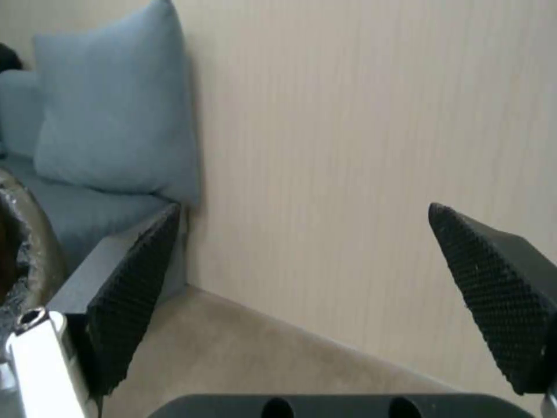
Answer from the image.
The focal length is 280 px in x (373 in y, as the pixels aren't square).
### What is the distance between the camera and the spot at pixel <328, 76>?
70.1 cm

### What is the distance between the camera and the spot at pixel <257, 230>?
90.0 cm

### What is the distance between the camera and the spot at pixel <102, 159>?
86.0 cm

### What is the distance between the camera and the spot at pixel <405, 80>?
62.8 cm

